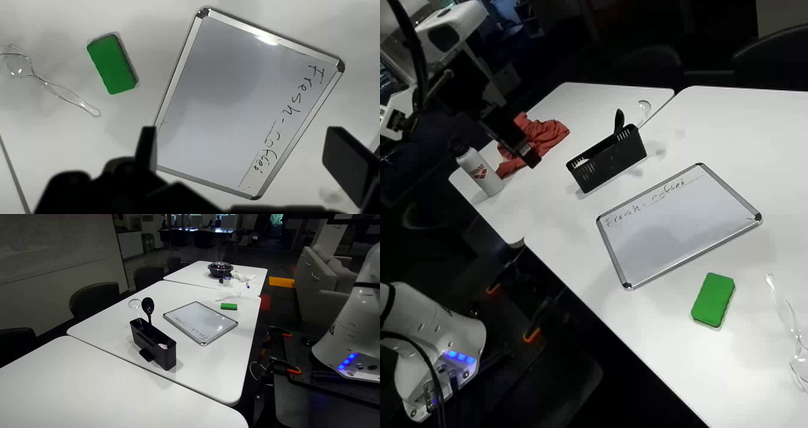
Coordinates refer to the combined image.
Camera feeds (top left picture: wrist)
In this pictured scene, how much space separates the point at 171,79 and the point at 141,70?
5.9 cm

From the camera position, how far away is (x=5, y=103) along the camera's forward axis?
62.4 centimetres

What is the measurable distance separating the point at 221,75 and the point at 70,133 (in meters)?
0.338

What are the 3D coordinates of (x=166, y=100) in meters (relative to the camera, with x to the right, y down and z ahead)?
(-0.046, -0.013, 0.602)

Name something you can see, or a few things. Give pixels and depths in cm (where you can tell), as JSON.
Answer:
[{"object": "clear spoon", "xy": [44, 83]}, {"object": "green block", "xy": [112, 66], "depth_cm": 55.7}]

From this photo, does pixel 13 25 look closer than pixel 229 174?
Yes

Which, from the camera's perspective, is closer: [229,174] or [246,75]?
[246,75]

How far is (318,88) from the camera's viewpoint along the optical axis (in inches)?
22.74

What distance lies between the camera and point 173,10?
524 millimetres

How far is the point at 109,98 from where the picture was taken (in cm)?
60.7

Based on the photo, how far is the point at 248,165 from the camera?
668 mm

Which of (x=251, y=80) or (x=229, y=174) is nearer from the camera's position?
(x=251, y=80)

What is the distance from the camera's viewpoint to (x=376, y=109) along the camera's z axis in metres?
0.597

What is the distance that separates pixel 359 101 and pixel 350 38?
128 millimetres

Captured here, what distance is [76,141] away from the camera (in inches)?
25.92

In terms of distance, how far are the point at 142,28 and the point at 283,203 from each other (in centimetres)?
49.4

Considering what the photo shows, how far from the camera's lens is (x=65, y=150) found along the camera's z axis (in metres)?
0.672

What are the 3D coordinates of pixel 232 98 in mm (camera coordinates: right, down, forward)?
(80, -17, 594)
